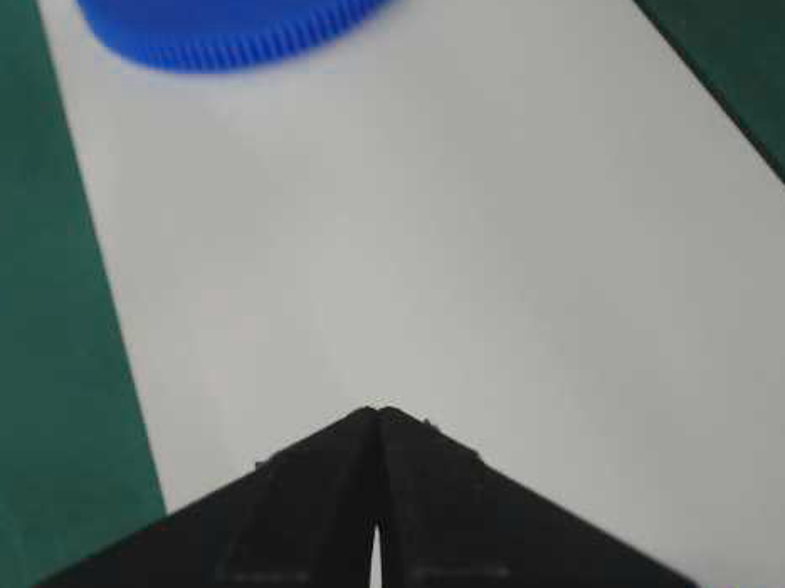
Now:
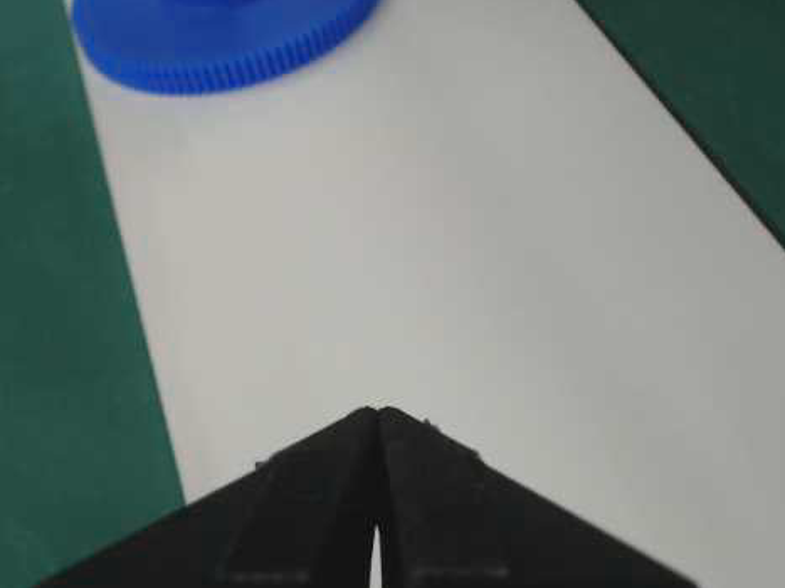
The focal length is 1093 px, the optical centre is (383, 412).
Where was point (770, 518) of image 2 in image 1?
[774, 480]
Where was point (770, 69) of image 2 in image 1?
out of view
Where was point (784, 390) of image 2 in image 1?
out of view
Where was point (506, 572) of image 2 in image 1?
on the gripper
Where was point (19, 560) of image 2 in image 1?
out of view
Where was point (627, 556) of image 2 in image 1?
on the gripper
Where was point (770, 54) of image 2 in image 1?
out of view
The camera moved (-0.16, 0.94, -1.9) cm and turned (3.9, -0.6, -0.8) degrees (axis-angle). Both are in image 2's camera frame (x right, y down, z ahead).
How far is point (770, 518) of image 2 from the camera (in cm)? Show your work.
In image 1: (774, 480)
Lens distortion: small
Without the rotation = (774, 480) rotated by (-3.9, 0.6, 0.8) degrees = (788, 561)
Shift in y = 561 - 518 = 43 px
Pixels from centre = 561 - 412 = 149 px
Depth = (focal length * move down - pixels from centre * move ahead) / shift = (1093 * 0.94 - 149 * (-1.9)) / 43 = (1027.42 - (-283.1)) / 43 = 1310.52 / 43 = 30.5 cm
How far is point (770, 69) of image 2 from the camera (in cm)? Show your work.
In image 1: out of view, so can't triangulate
Depth by eye ≈ 43.1 cm
